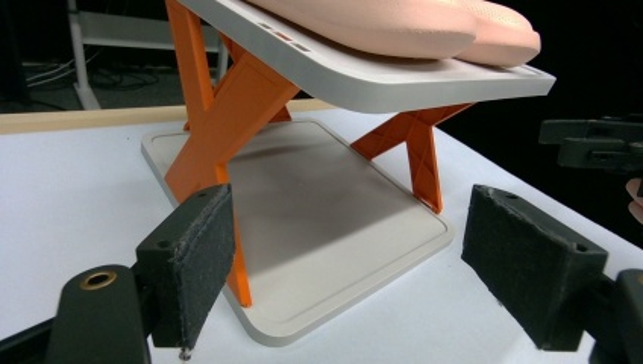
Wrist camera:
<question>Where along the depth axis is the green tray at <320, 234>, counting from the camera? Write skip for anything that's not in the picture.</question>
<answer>skip</answer>
<question>Let me know whether pixel <379, 169> is farther from the camera than 200 millimeters. Return a boolean.</question>
<answer>true</answer>
<question>Which one's nearer, pixel <372, 161> or pixel <417, 254>?</question>
<answer>pixel <417, 254></answer>
